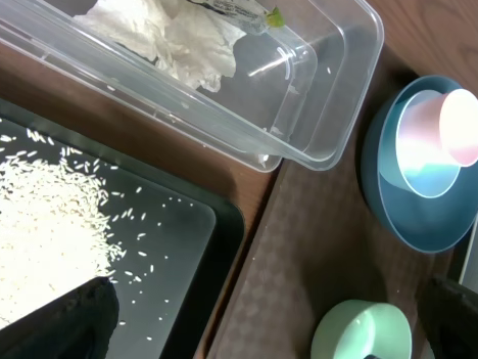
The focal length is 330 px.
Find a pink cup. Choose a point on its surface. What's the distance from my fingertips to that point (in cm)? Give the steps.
Where the fingertips would meet: at (261, 293), depth ≈ 9.5 cm
Pink cup: at (442, 134), depth ≈ 31.1 cm
Ahead = object depth - fingertip depth = 31.1 - 9.5 = 21.6 cm
Right of the fingertips ≈ 16.9 cm
Down from the fingertips ≈ -7.2 cm
Total distance = √(ahead² + right² + down²) = √(21.6² + 16.9² + (-7.2)²) = 28.4 cm
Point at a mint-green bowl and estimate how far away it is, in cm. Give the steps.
Location: (363, 328)
Edges: (317, 329), (410, 329)
Span in pixels = 410 - 317 = 93 px
Actual span ≈ 10.0 cm
Distance from the camera = focal length × actual span / span in pixels = 330 × 10.0 / 93 = 35.5 cm
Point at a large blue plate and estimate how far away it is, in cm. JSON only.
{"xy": [429, 222], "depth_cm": 41.2}
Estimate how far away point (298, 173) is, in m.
0.342
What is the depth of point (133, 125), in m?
0.265
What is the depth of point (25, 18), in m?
0.197
